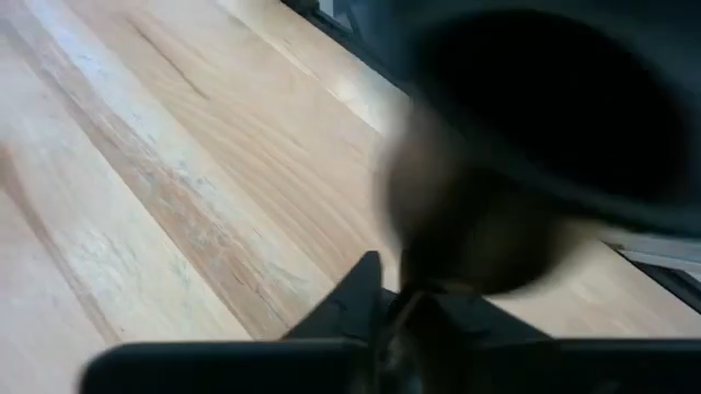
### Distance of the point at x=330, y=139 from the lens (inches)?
9.4 inches

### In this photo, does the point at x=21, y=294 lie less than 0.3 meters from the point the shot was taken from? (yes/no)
yes

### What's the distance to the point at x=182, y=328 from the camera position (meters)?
0.167 meters

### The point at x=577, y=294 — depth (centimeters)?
20.4 centimeters

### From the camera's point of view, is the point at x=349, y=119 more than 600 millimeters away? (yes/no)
no

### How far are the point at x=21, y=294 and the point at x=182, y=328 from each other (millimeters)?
77 millimeters

